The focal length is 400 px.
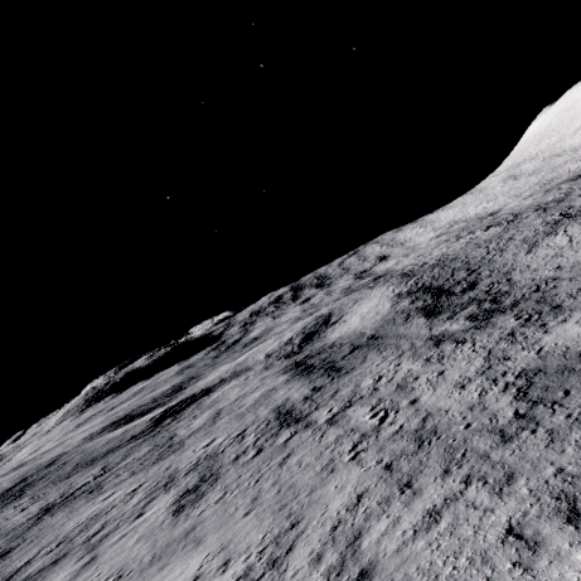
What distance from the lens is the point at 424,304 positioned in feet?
145

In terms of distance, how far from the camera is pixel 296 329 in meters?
73.7

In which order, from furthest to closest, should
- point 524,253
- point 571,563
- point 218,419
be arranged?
point 524,253
point 218,419
point 571,563

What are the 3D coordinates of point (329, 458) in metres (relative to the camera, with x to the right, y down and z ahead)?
(1.52, 6.89, 17.16)

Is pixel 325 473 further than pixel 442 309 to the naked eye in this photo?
No

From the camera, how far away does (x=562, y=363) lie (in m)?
15.7

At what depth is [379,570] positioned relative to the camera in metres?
8.78

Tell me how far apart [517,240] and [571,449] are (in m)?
48.5

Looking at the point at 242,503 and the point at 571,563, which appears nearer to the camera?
the point at 571,563

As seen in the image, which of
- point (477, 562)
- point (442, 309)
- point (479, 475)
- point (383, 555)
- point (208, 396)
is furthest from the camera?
point (208, 396)

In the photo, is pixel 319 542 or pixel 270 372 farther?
pixel 270 372

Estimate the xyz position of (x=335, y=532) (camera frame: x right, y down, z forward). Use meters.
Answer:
(1.15, 6.45, 11.23)

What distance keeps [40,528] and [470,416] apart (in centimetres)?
3043

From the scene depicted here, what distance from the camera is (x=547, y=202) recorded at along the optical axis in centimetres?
6779

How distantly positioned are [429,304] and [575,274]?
14859mm

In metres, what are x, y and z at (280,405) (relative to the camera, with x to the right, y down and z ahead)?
(-0.90, 8.60, 30.79)

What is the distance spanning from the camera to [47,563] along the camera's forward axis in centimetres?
2101

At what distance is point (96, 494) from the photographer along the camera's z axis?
3048 cm

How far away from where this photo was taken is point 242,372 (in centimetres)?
6038

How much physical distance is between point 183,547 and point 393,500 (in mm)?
8708

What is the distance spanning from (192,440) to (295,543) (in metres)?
23.5

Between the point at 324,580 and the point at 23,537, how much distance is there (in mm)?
29531

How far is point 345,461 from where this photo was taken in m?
16.0
